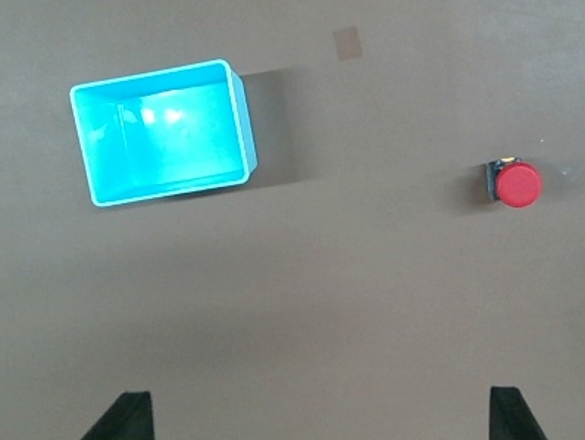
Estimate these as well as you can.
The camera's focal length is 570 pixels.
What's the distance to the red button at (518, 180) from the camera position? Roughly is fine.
Approximately 48 centimetres.

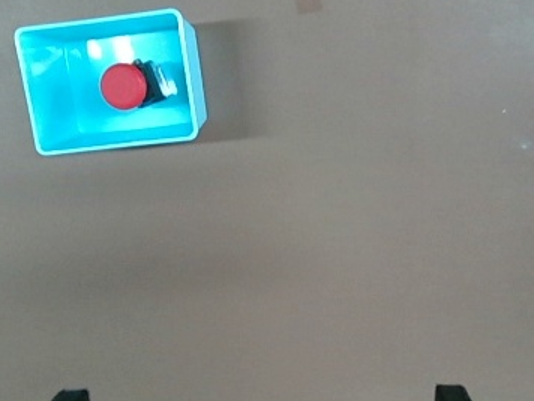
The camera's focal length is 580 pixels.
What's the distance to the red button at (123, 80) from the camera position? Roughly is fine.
Approximately 48 centimetres.

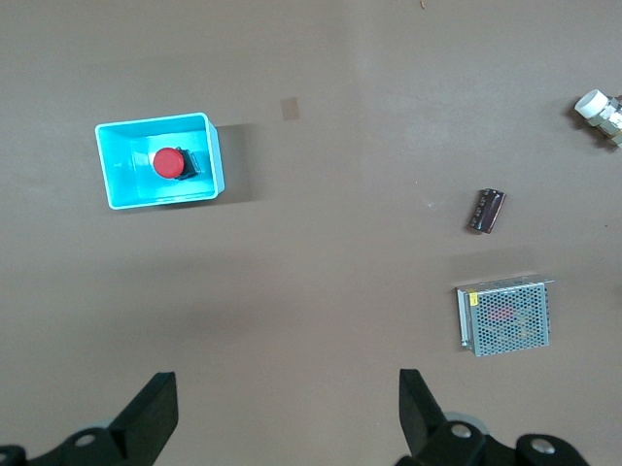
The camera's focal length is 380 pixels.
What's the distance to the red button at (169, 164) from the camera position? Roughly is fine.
Approximately 47 centimetres.

